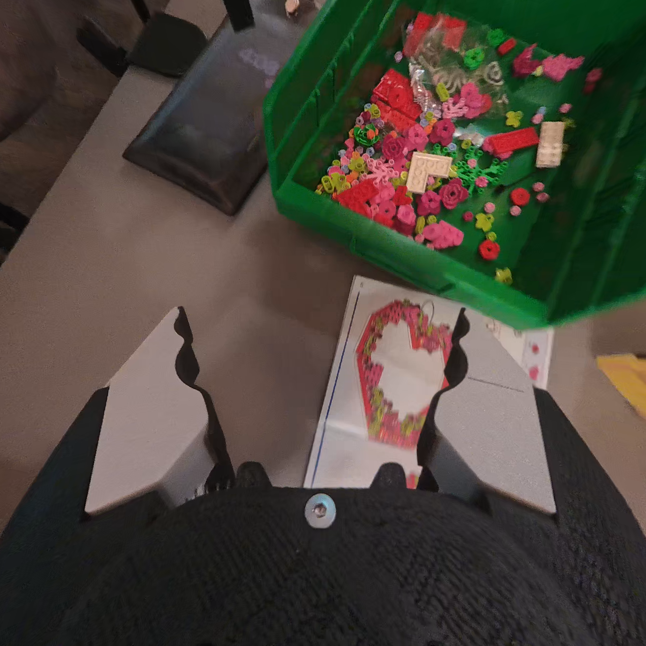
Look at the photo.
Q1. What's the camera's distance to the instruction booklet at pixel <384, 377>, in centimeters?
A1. Around 21.6 centimeters.

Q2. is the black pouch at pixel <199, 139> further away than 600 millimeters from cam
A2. No.

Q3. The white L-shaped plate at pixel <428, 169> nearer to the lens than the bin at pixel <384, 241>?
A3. No.

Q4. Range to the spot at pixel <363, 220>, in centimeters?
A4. It's roughly 18.6 centimeters from the lens.

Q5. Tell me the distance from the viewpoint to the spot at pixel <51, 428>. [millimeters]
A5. 207 millimeters, roughly.

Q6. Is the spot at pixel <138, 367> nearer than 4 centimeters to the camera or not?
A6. No.

